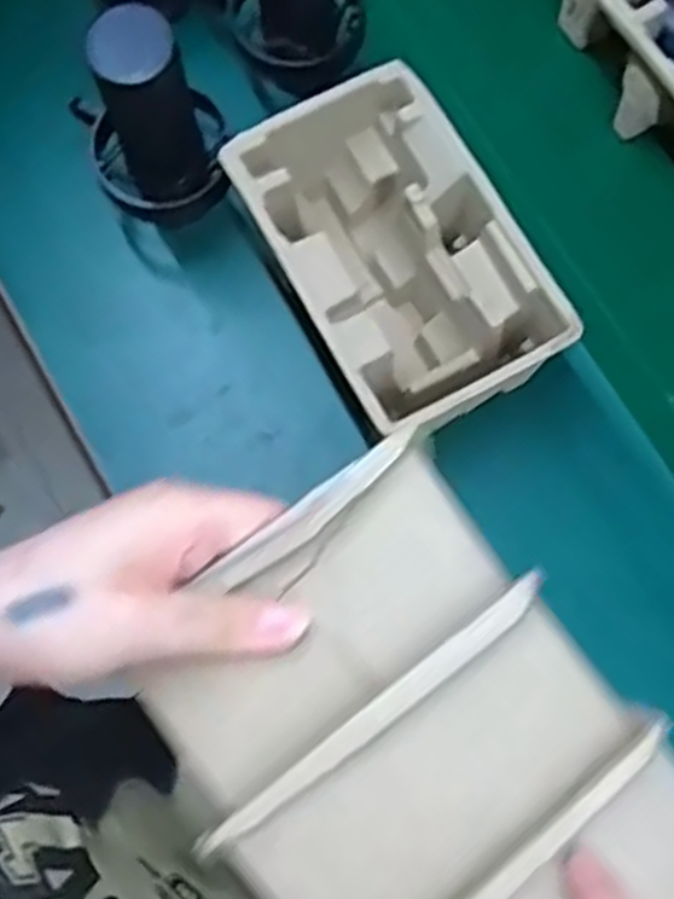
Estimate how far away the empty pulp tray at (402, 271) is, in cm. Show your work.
Edges: (311, 97), (489, 399)
True span ≈ 23.9 cm
Span in the image = √((489 − 311)² + (399 − 97)²) = 351 px
Focal length ≈ 950 px
Distance = focal length × true span ÷ span in the image = 950 × 23.9 ÷ 351 = 64.7 cm
